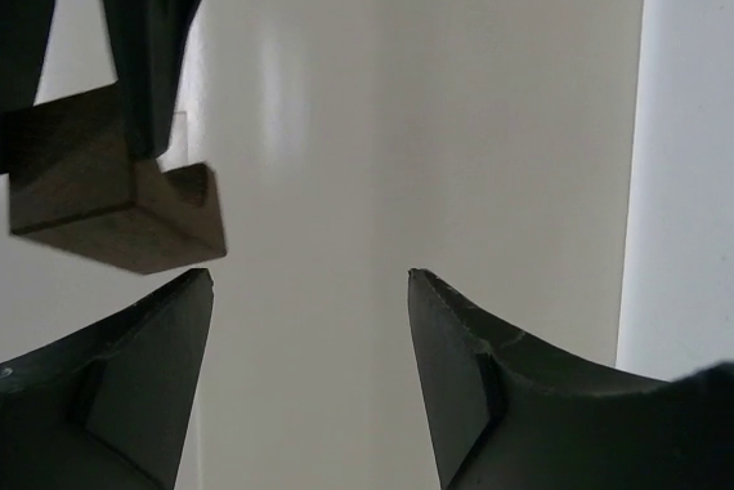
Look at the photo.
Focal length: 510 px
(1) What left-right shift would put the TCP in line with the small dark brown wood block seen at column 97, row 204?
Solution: left 0.043 m
